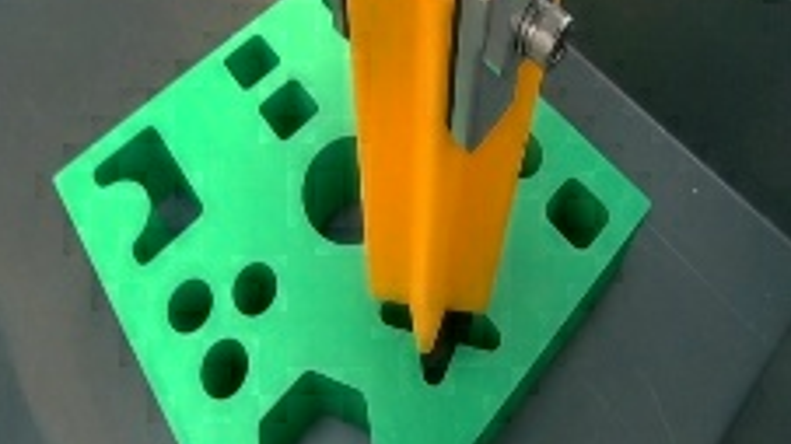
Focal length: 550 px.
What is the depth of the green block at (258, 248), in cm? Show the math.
Actual size ≈ 23.9 cm
Edge pixels: (110, 136), (495, 427)
Size in the image = √((495 − 110)² + (427 − 136)²) = 483 px
Distance = focal length × actual size / size in the image = 550 × 23.9 / 483 = 27.2 cm
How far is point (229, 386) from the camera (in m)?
0.278
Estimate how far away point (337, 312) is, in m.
0.261
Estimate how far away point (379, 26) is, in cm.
14.2
